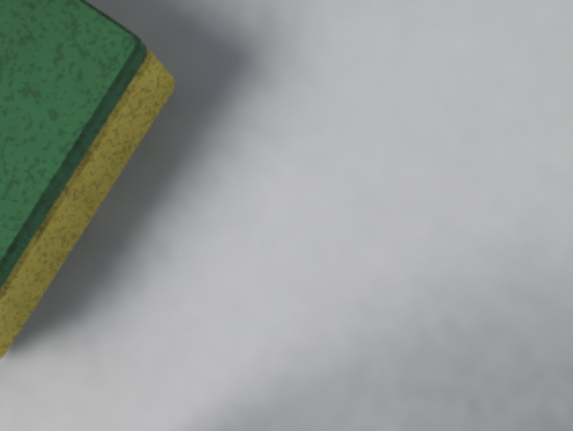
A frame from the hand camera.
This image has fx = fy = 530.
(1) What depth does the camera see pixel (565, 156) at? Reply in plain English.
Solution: 15.5 centimeters.
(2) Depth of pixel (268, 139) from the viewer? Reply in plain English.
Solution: Maybe 17.0 centimeters.
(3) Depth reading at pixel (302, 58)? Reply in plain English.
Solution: The camera is 17.2 centimeters from pixel (302, 58).
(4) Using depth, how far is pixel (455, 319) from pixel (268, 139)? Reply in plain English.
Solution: roughly 7.8 centimeters
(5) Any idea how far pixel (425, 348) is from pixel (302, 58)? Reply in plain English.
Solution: About 9.5 centimeters.
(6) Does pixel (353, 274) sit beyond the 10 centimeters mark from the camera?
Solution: Yes
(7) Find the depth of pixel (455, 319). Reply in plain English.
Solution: The camera is 15.2 centimeters from pixel (455, 319).
